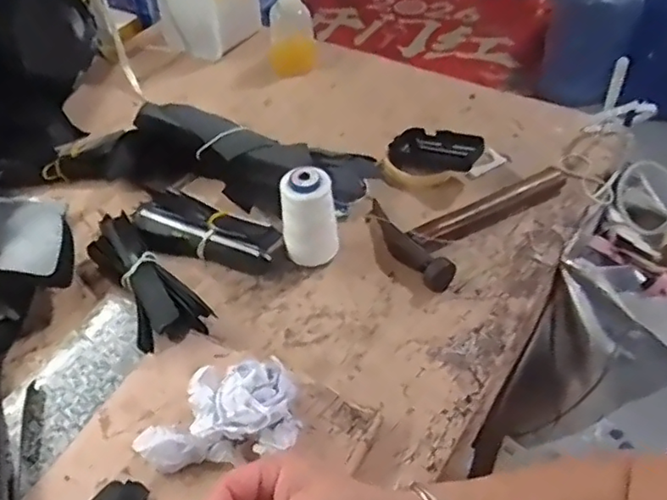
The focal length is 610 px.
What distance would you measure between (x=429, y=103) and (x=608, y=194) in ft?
0.877

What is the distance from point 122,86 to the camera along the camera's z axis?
869 mm

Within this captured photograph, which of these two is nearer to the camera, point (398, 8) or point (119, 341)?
point (119, 341)

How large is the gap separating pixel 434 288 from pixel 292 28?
45.8 cm

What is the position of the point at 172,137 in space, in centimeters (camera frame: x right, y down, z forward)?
(-18.7, -13.0, 69.7)

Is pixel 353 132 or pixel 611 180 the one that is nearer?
pixel 611 180

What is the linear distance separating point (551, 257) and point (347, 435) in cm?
28.6

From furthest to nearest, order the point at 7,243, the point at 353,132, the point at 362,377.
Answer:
the point at 353,132, the point at 7,243, the point at 362,377

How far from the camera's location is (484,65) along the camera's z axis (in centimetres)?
209.7

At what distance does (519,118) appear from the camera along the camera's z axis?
2.512ft

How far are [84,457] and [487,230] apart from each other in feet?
1.452

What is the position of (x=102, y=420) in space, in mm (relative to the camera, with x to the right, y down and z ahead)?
(-193, 142, 498)

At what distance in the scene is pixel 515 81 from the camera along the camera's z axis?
2.120 metres

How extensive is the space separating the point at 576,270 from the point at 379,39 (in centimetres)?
179.1

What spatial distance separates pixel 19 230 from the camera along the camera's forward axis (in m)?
0.598

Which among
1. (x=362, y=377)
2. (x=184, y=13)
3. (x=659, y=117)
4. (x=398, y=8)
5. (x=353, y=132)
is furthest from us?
(x=398, y=8)

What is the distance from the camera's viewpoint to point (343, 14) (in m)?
2.342

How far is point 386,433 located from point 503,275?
209mm

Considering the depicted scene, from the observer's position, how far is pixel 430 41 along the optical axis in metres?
2.242

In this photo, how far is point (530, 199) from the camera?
664mm

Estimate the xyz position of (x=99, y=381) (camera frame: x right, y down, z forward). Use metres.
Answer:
(-0.207, 0.117, 0.528)

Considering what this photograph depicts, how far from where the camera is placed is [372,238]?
647 mm

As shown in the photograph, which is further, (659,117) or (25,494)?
(659,117)
